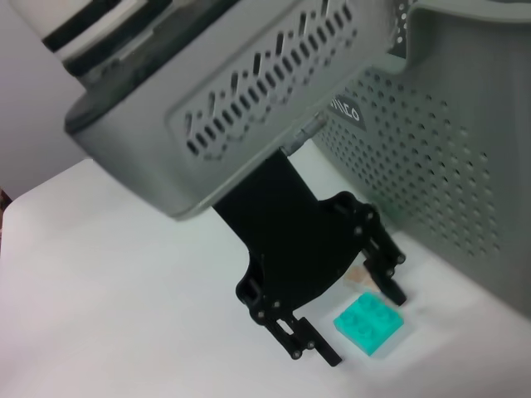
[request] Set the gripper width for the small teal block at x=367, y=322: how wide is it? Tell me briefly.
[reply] Looks like 3.1 cm.
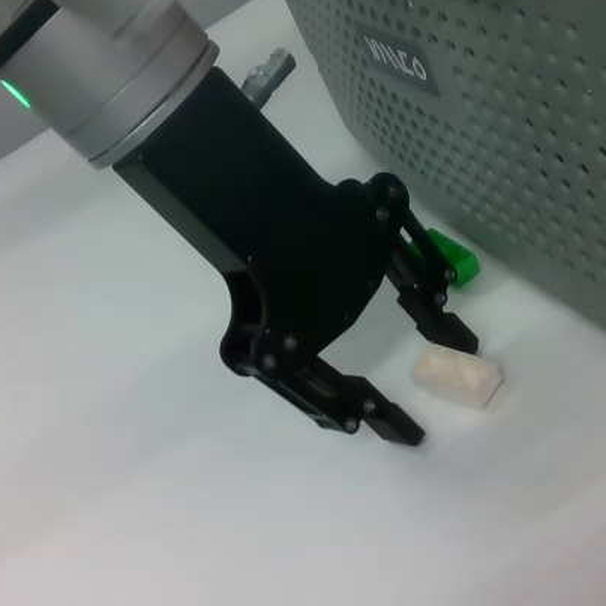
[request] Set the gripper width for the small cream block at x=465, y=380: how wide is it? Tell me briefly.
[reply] Looks like 1.8 cm.
